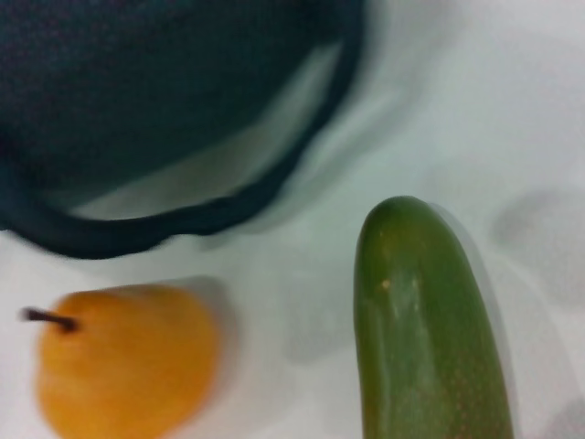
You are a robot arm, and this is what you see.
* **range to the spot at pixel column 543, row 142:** 0.255 meters
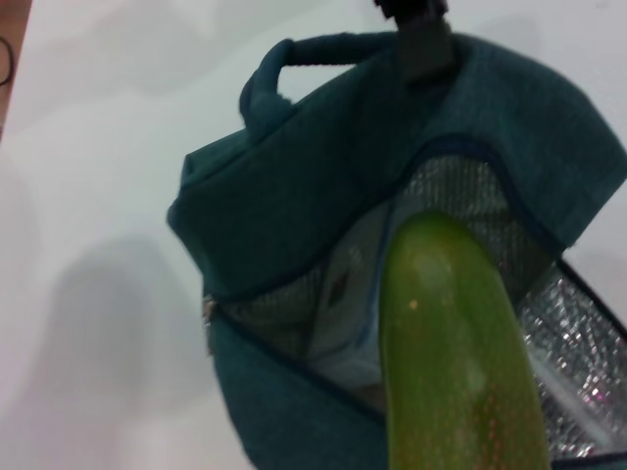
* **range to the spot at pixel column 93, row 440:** 0.385 meters
